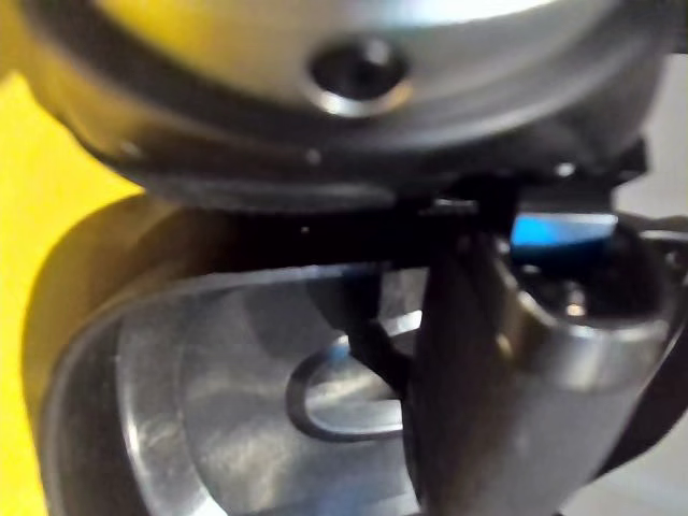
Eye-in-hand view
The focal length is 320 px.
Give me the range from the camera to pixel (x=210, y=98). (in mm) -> It's roughly 45 millimetres from the lens.
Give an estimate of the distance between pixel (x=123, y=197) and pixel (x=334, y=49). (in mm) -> Best guess: 96 millimetres.
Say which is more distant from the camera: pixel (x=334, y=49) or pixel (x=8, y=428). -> Pixel (x=8, y=428).
